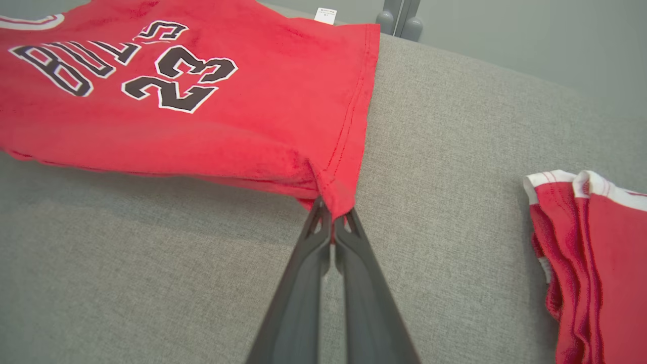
[request] The surface at [129, 16] or the surface at [270, 88]: which one is nearer the camera?
[reply] surface at [270, 88]
[request] Is the surface at [601, 148] more distant from the camera than 500 mm?
[reply] No
[request] what depth is the surface at [571, 189] at
In mm, please.
[reply] 187
